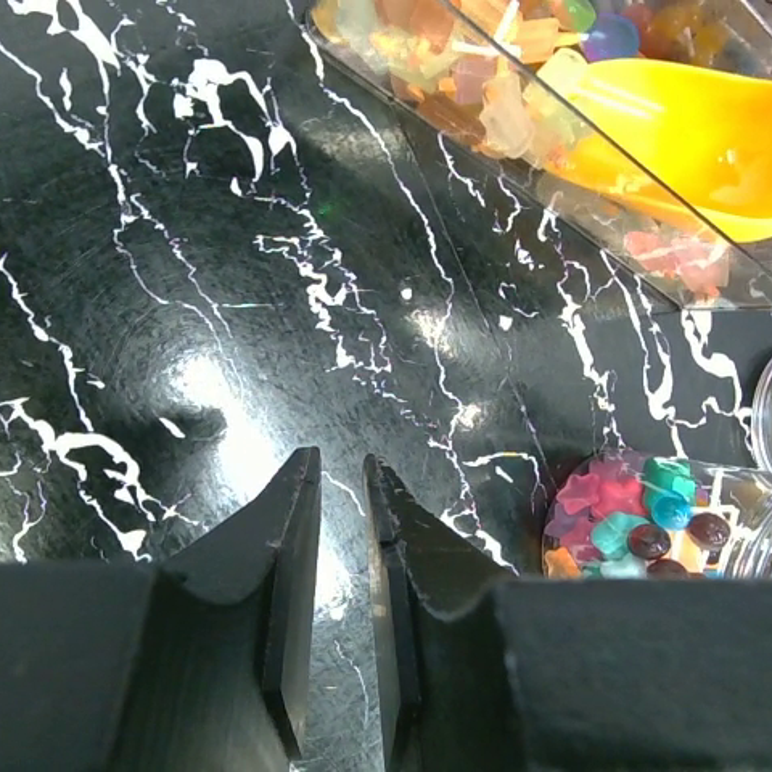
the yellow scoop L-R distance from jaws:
Right by 16cm.
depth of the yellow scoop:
24cm.
